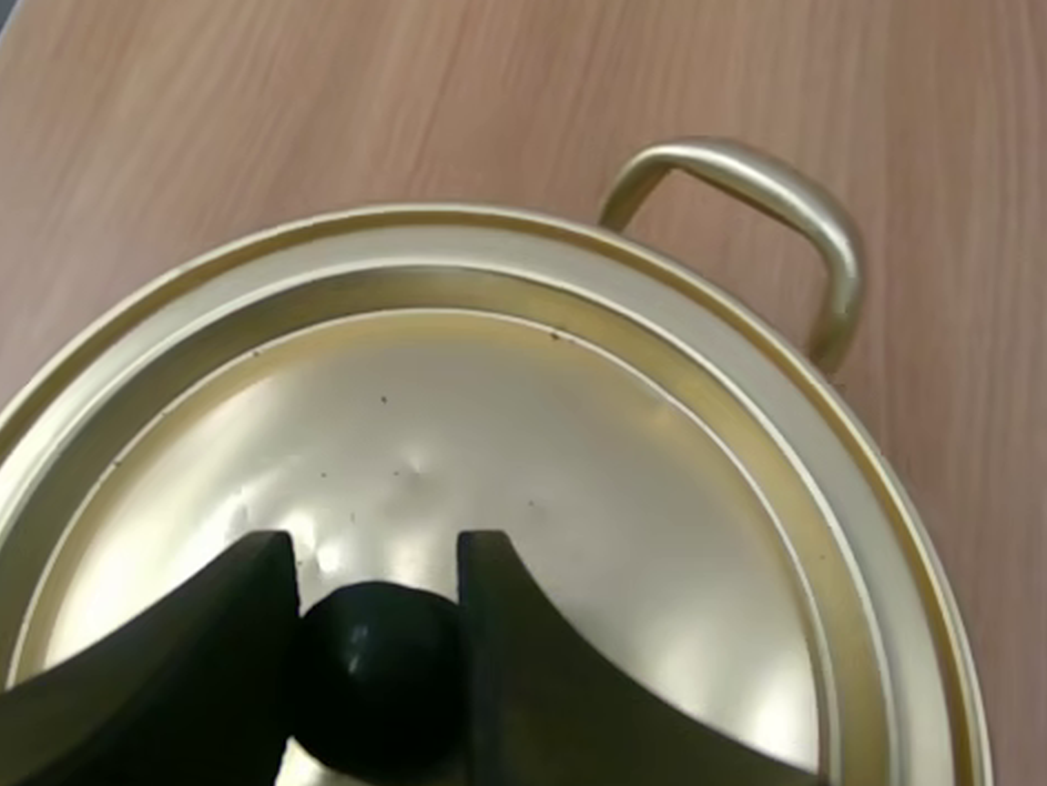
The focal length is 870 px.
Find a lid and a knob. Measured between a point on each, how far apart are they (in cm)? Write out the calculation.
Lid: pixel (478, 460), depth ≈ 15.8 cm
Knob: pixel (378, 678), depth ≈ 11.4 cm
Gap across the image ≈ 2.7 cm
Depth gap = 15.8 − 11.4 = 4.4 cm
Straight-line distance = √(gap across the image² + depth gap²) = √(2.7² + 4.4²) = 5.2 cm
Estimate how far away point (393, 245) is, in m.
0.162
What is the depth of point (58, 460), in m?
0.157
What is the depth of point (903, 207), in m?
0.240
